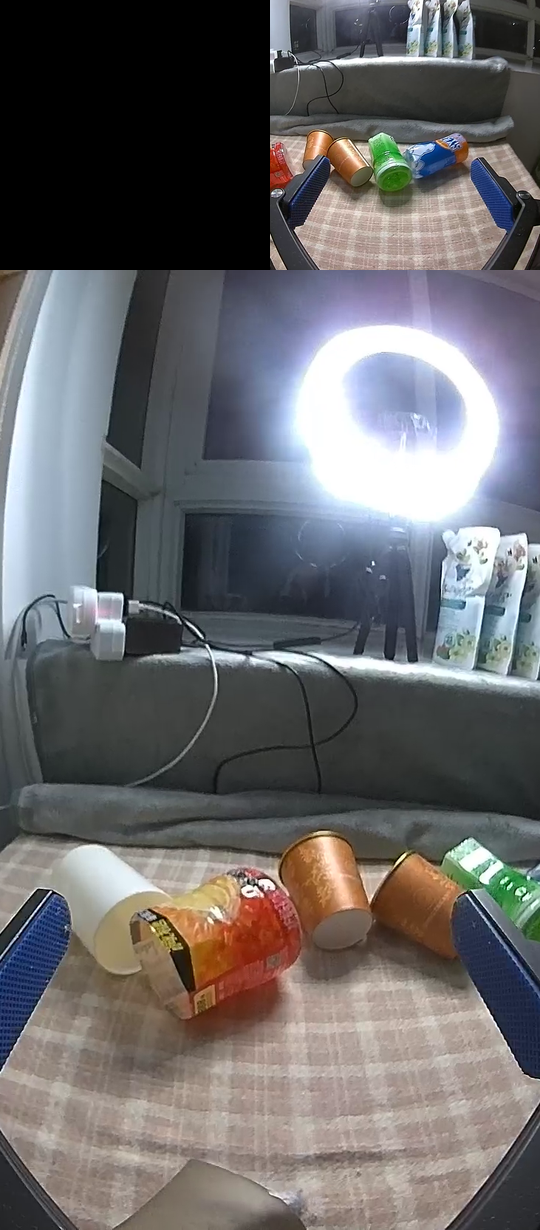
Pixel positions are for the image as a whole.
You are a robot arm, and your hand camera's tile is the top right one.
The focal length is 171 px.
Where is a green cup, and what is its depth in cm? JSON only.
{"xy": [390, 166], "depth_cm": 26.1}
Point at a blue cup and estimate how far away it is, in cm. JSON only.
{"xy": [437, 156], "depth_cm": 29.4}
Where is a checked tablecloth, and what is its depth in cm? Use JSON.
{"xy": [398, 233], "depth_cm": 20.1}
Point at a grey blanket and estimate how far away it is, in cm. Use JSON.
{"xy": [381, 125], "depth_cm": 42.4}
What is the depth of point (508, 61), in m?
1.06
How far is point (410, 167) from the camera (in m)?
0.29
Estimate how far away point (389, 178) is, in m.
0.27
